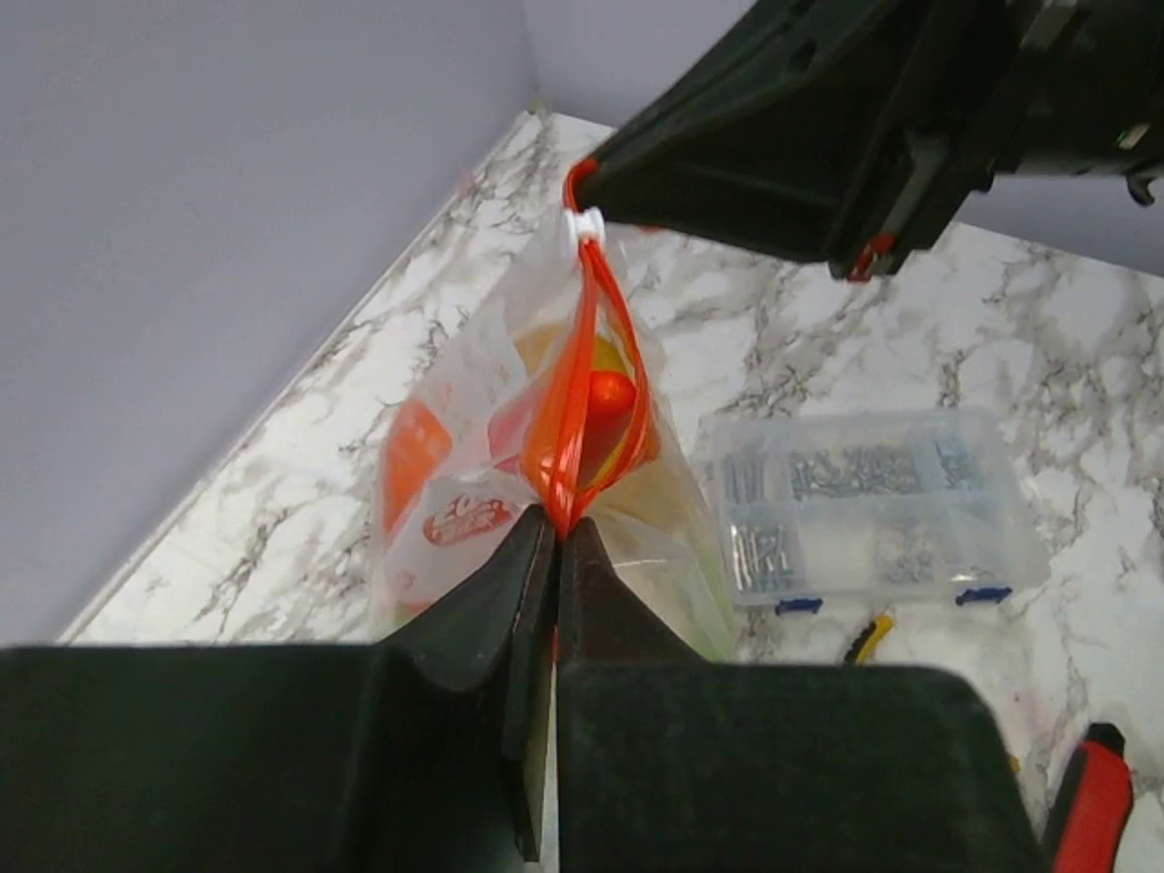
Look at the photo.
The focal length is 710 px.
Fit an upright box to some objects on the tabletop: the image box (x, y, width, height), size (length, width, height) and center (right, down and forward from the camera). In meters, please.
1. clear plastic organizer box: [709, 409, 340, 204]; [0.217, 0.160, 0.044]; [0.208, 0.046, 0.503] m

